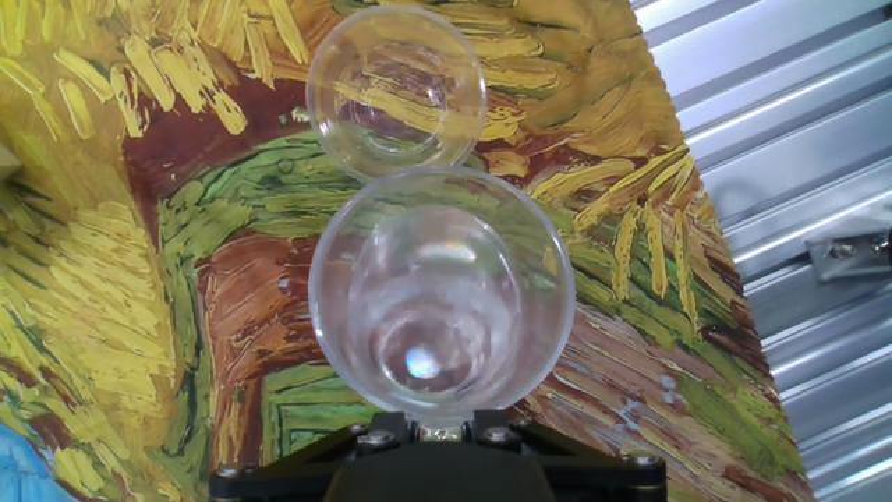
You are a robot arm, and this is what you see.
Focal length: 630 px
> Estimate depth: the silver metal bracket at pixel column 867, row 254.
From the lens, the silver metal bracket at pixel column 867, row 254 is about 14.9 in away.
